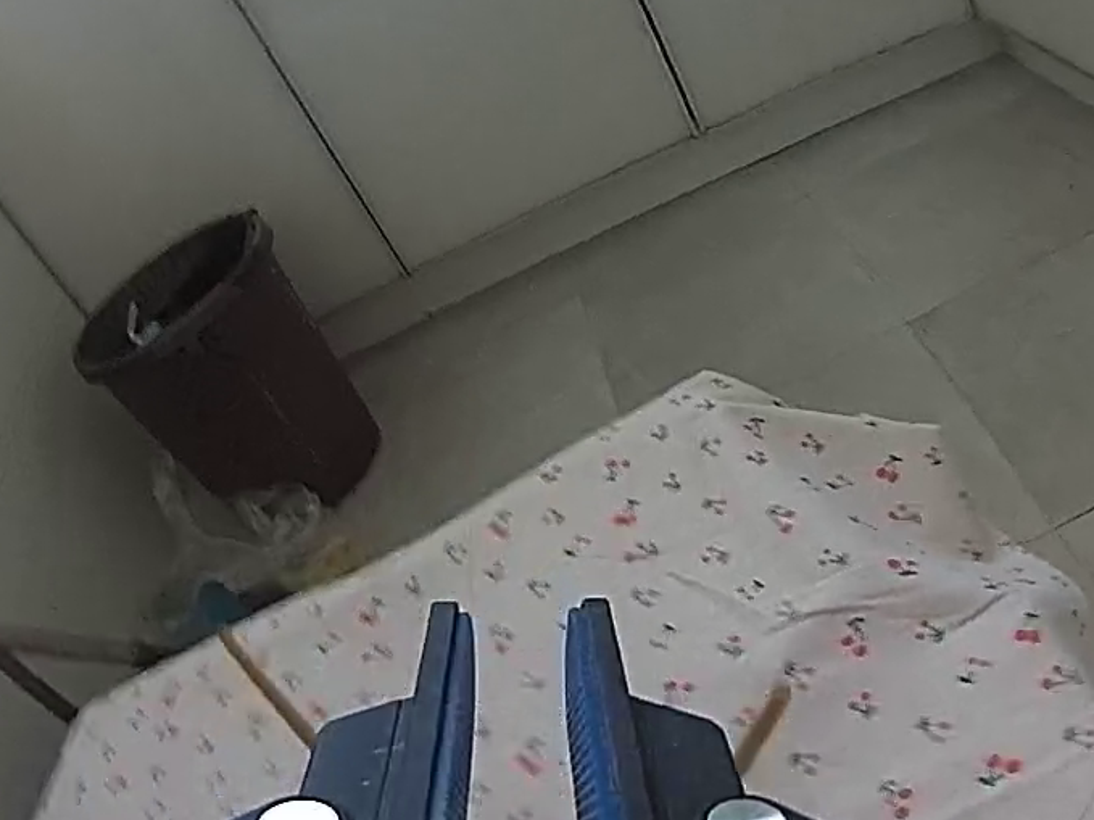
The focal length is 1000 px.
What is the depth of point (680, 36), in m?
1.10
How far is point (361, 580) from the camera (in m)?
0.56
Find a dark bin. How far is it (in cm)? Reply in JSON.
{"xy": [207, 342], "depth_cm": 94.1}
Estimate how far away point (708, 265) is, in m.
1.13
